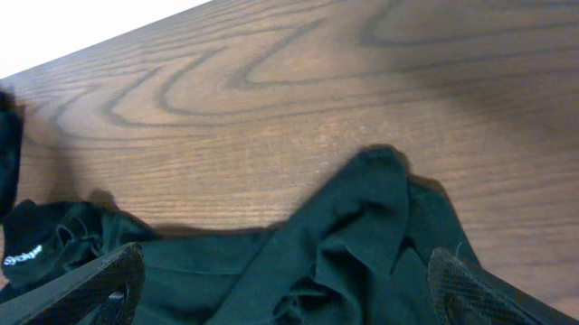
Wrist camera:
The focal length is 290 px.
<question>From the fingertips, how far forward (along the gripper axis) is the white logo?</question>
<answer>7.5in</answer>
<question>How far forward, along the gripper's axis, is the garment at 330,270 from the tips of the jaws?</question>
<answer>3.9in</answer>
<question>I need to center on the garment at 330,270. Shift left or right?</question>
<answer>right</answer>
<question>Checking alignment with the white logo: does the arm go left or right?</question>
<answer>left</answer>
